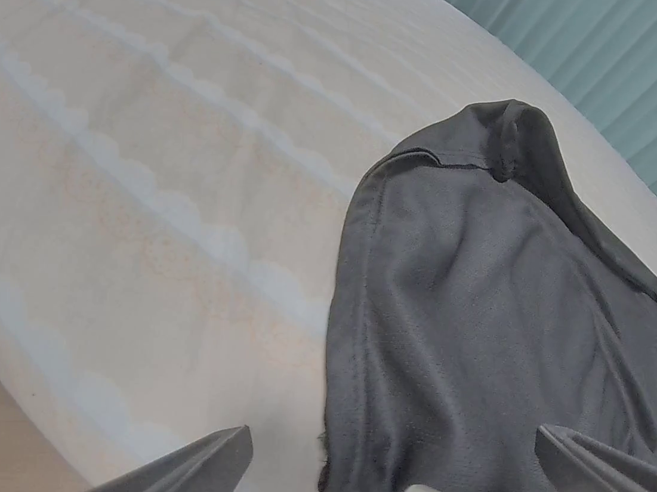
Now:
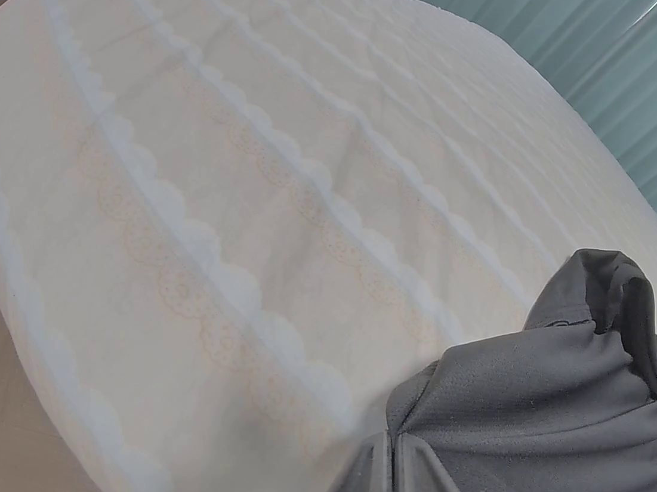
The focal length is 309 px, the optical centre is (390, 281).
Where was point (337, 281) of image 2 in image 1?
[160, 111]
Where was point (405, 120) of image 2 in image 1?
[261, 20]
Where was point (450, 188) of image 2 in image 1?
[300, 58]
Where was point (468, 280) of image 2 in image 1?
[307, 113]
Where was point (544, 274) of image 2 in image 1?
[413, 121]
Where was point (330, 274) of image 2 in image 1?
[155, 107]
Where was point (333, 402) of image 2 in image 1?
[137, 186]
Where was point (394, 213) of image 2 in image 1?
[230, 71]
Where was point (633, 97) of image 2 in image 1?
[553, 19]
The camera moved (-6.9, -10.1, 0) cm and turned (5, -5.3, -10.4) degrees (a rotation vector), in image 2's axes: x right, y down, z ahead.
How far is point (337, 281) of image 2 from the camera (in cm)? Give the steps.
In image 1: (160, 111)
Lens distortion: too large to triangulate
Estimated depth ≈ 15.1 cm
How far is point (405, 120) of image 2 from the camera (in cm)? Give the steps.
In image 1: (261, 20)
Lens distortion: too large to triangulate
Estimated depth ≈ 25.5 cm
